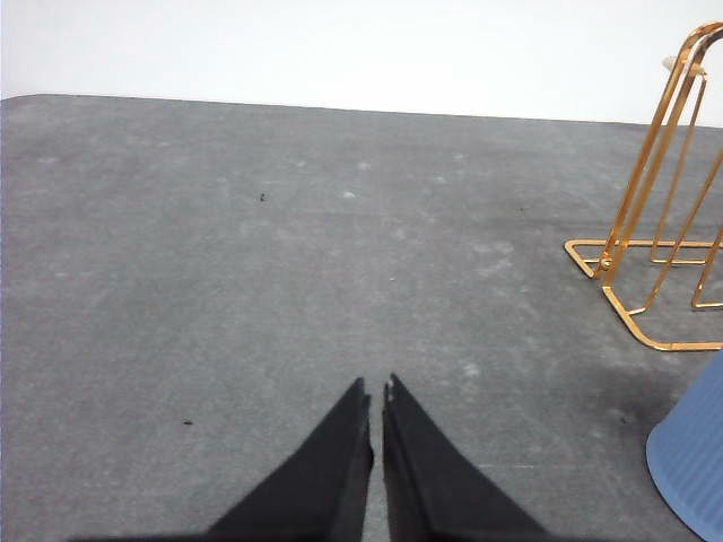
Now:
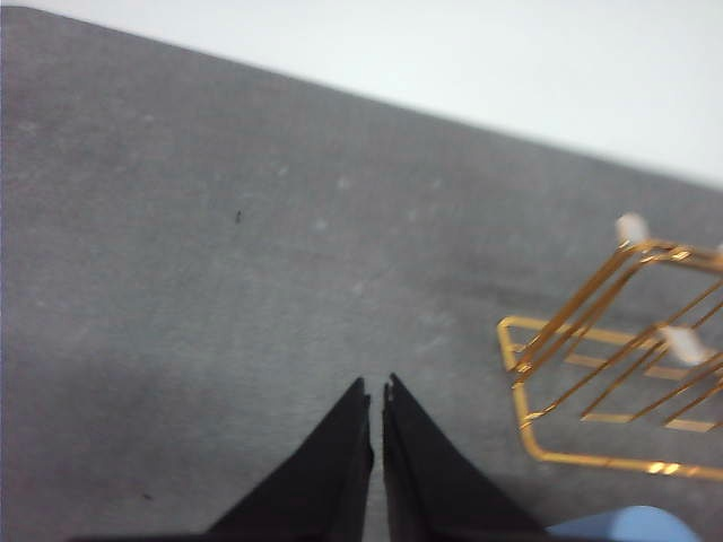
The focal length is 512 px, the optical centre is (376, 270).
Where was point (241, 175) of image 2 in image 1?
[259, 170]
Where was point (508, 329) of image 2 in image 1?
[576, 247]
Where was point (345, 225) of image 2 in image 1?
[373, 192]
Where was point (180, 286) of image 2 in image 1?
[208, 249]
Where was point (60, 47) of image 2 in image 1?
[78, 112]
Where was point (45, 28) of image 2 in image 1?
[63, 103]
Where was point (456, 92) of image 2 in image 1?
[458, 89]
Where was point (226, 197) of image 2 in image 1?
[247, 185]
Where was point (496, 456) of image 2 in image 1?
[607, 352]
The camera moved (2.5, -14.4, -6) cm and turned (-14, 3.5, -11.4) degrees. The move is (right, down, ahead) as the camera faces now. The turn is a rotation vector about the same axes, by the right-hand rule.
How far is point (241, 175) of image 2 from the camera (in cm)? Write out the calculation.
Match in image 1: (259, 170)
Lens distortion: small
With the camera's turn undone = (259, 170) rotated by (14, -3.5, 11.4) degrees = (251, 1)
Parallax in y = 1 - 175 = -174 px
Pixels from centre = 1 - 270 = -269 px
Depth = (focal length * move down - pixels from centre * move ahead) / parallax = (512 * (-14.4) - (-269) * (-6)) / (-174) = (-7372.8 - 1614) / (-174) = -8986.8 / (-174) = 51.6 cm
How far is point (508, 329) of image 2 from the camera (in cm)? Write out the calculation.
Match in image 1: (576, 247)
Lens distortion: small
With the camera's turn undone = (576, 247) rotated by (14, -3.5, 11.4) degrees = (560, 159)
Parallax in y = 159 - 329 = -170 px
Pixels from centre = 159 - 270 = -111 px
Depth = (focal length * move down - pixels from centre * move ahead) / parallax = (512 * (-14.4) - (-111) * (-6)) / (-170) = (-7372.8 - 666) / (-170) = -8038.8 / (-170) = 47.3 cm
